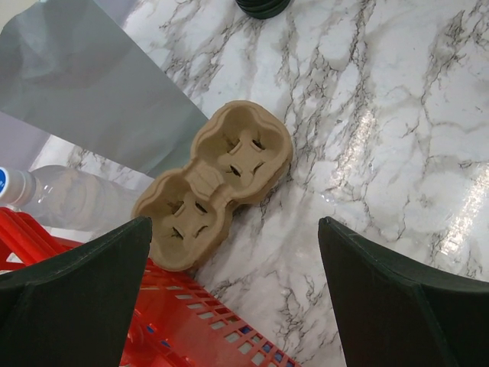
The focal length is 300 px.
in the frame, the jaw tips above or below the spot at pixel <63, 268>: above
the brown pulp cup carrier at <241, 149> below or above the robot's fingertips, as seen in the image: above
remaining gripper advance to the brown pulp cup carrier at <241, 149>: 20.4 cm
